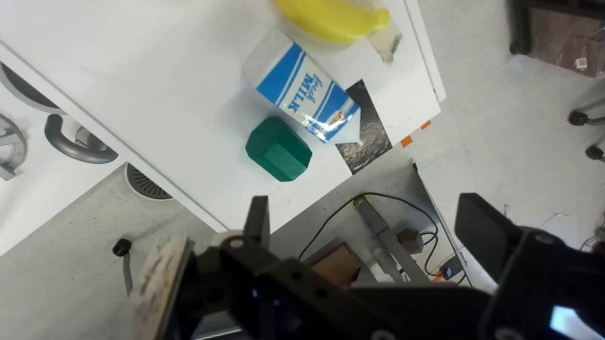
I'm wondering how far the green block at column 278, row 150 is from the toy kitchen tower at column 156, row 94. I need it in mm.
96 mm
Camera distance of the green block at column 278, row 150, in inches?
10.1 in
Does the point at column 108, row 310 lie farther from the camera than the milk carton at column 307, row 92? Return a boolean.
True
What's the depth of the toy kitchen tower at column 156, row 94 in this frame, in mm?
248 mm
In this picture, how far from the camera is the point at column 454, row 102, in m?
1.384 m
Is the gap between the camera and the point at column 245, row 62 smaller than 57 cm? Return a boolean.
True
